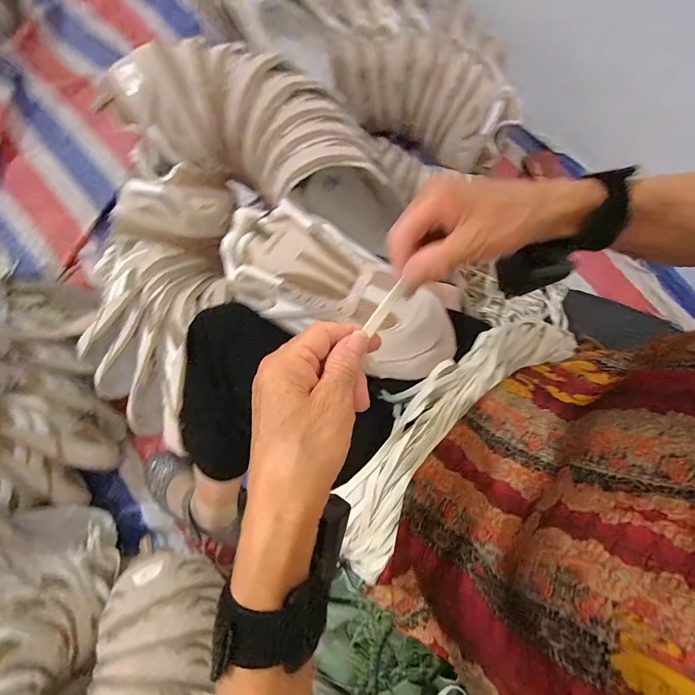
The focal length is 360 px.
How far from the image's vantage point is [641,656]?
0.458 feet

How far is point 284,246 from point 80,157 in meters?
0.753

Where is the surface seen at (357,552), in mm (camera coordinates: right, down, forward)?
(9, 200, 351)

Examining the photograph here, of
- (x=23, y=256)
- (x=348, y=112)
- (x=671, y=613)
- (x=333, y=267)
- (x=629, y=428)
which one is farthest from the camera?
(x=23, y=256)

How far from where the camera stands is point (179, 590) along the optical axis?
476 mm

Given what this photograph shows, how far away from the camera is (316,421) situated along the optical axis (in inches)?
6.83

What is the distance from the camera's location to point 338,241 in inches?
14.98

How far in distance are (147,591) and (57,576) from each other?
125 mm

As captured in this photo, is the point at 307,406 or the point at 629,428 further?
the point at 629,428

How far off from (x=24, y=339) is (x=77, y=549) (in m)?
0.335

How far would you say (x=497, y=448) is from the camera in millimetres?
312

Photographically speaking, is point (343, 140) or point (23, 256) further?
point (23, 256)

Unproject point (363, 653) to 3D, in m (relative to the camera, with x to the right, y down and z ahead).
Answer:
(0.023, 0.451, 0.532)

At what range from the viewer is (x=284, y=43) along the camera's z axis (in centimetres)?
67.8

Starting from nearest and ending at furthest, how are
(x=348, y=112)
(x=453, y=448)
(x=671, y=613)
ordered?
(x=671, y=613), (x=453, y=448), (x=348, y=112)

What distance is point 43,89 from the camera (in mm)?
810

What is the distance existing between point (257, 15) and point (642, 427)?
0.860 m

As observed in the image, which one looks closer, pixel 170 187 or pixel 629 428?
pixel 629 428

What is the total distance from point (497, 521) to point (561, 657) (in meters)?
0.112

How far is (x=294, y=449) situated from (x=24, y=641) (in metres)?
0.523

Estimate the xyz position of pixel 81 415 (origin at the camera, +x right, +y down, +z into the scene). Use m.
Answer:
(-0.449, 0.115, 0.609)

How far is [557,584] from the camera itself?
0.605 ft

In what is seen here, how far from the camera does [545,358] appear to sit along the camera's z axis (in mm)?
366
